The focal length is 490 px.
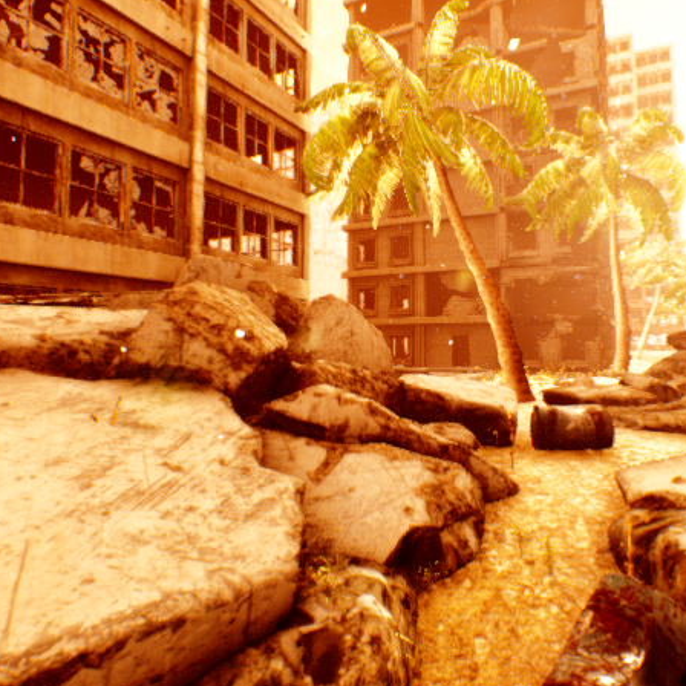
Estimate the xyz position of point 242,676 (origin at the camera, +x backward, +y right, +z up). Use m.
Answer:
(-2.59, -0.46, -1.59)

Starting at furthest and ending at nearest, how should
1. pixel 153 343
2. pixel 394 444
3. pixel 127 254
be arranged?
pixel 127 254 > pixel 153 343 > pixel 394 444

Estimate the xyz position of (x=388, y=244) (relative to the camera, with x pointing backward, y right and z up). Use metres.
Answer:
(-30.50, 3.01, 6.35)

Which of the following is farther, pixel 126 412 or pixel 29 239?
pixel 29 239

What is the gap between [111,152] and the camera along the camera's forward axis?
11303 millimetres

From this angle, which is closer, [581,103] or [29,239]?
[29,239]

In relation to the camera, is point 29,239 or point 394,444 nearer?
point 394,444

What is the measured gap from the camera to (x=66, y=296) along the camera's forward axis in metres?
6.78

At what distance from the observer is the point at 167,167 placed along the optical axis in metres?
12.6

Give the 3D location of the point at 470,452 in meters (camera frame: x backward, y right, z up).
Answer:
(-4.79, 1.28, -1.06)

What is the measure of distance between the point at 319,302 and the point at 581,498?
6.09 m

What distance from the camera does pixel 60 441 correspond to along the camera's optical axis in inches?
159

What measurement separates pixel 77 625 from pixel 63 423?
2282mm

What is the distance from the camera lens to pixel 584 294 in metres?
33.2

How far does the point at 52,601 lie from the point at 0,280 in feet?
29.2

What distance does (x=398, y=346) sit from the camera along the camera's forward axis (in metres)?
37.8

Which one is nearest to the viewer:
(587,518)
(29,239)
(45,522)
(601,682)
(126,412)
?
(601,682)

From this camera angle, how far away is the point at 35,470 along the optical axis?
12.0 ft

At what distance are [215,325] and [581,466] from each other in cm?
416

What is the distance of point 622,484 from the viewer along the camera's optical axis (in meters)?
4.41

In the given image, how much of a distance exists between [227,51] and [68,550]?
14929 mm

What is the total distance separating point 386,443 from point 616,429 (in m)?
3.89

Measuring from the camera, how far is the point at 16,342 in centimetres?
558
